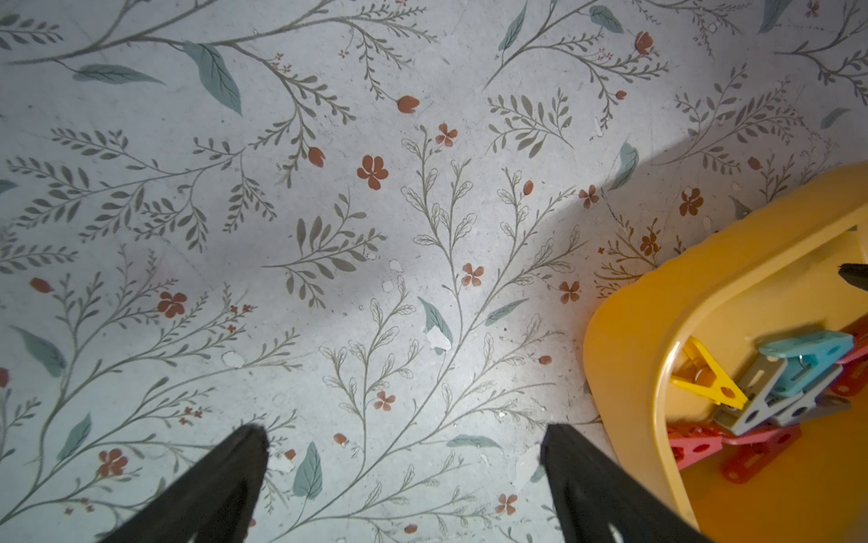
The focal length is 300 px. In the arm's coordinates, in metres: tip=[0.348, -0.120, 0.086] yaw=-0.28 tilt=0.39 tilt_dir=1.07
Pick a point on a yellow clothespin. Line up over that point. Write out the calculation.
Yellow clothespin: pixel (700, 376)
Going straight down, the gripper lands at: (405, 349)
Error right in the image ≈ 0.175 m
Error up in the image ≈ -0.016 m
Image right, in the arm's axes = (cos(yaw), sin(yaw)) = (cos(-0.28), sin(-0.28)) = (0.961, -0.276)
Image up, in the arm's axes = (-sin(yaw), cos(yaw)) = (0.276, 0.961)
Move = error right * image right + error up * image up = 0.175 * (0.961, -0.276) + (-0.016) * (0.276, 0.961) = (0.164, -0.064) m
Target = tip + move = (0.348, -0.120) + (0.164, -0.064) = (0.512, -0.184) m
Length of the move = sqrt(0.164^2 + (-0.064)^2) = 0.176 m
Lined up already (within 0.02 m)? 0.176 >= 0.02, so no
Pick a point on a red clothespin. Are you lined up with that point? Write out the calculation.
Red clothespin: pixel (694, 440)
Going straight down, the gripper lands at: (405, 349)
Error right in the image ≈ 0.171 m
Error up in the image ≈ -0.052 m
Image right, in the arm's axes = (cos(yaw), sin(yaw)) = (cos(-0.28), sin(-0.28)) = (0.961, -0.276)
Image up, in the arm's axes = (-sin(yaw), cos(yaw)) = (0.276, 0.961)
Move = error right * image right + error up * image up = 0.171 * (0.961, -0.276) + (-0.052) * (0.276, 0.961) = (0.150, -0.097) m
Target = tip + move = (0.348, -0.120) + (0.150, -0.097) = (0.498, -0.217) m
Length of the move = sqrt(0.150^2 + (-0.097)^2) = 0.179 m
Lined up (within 0.02 m)? 0.179 >= 0.02, so no
